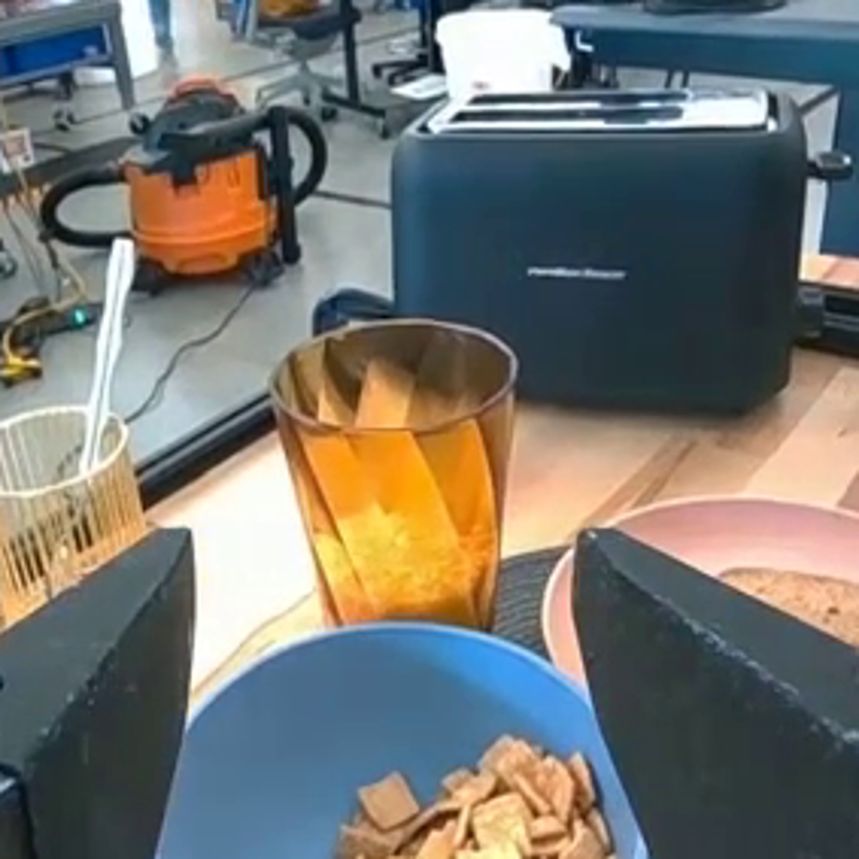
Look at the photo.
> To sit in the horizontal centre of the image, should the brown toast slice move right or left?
left
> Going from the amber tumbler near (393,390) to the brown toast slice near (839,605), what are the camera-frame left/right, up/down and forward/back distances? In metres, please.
right: 0.205 m, down: 0.097 m, forward: 0.038 m
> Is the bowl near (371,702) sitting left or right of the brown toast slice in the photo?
left
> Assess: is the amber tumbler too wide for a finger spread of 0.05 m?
yes
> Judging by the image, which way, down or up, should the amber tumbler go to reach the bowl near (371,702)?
down
